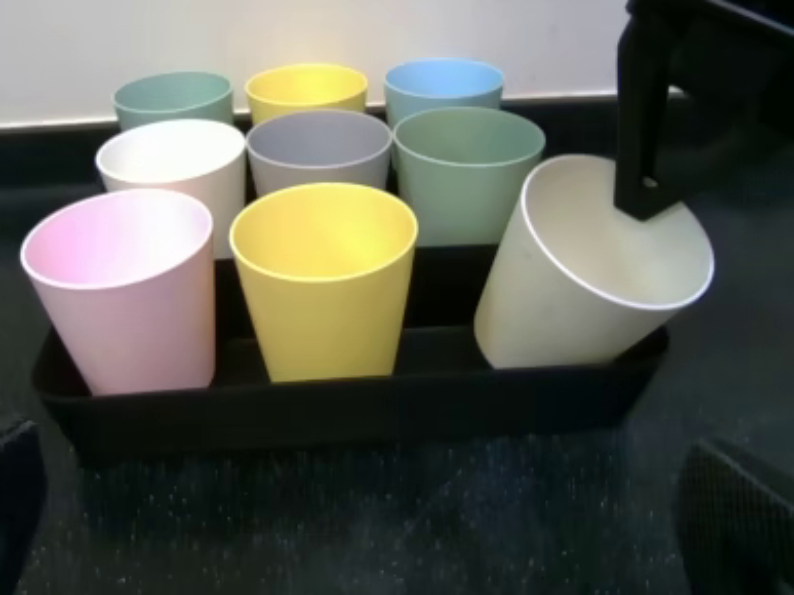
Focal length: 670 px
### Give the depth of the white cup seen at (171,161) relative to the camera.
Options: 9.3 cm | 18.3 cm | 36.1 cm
36.1 cm

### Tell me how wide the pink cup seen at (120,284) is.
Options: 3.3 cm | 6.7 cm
6.7 cm

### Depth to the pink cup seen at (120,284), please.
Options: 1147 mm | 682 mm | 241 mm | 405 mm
241 mm

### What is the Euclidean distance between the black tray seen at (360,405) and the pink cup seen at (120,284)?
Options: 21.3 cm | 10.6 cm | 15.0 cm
10.6 cm

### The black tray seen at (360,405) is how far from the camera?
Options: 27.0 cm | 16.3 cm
27.0 cm

